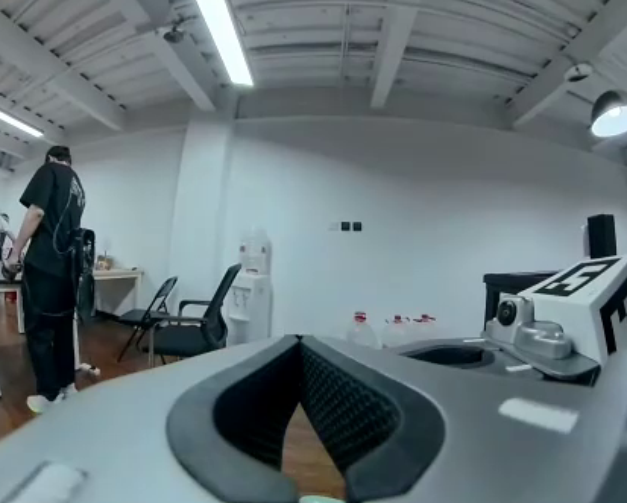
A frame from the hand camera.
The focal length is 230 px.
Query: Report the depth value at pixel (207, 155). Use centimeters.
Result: 200.9 cm
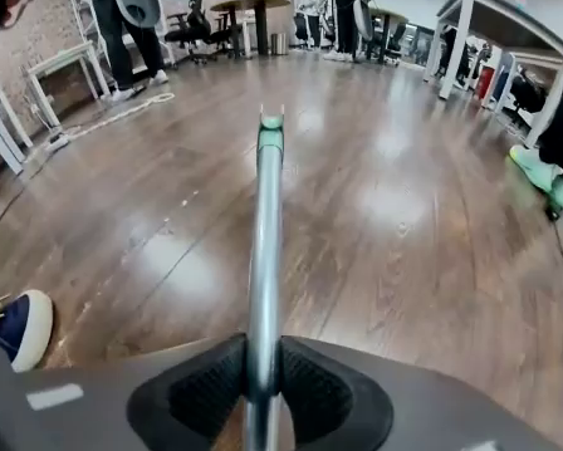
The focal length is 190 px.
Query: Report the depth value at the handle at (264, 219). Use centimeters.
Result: 12.0 cm
